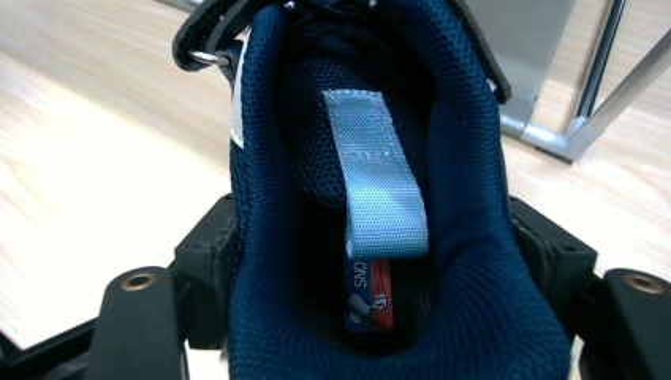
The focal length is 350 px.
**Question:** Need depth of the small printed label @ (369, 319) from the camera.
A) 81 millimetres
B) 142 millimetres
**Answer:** A) 81 millimetres

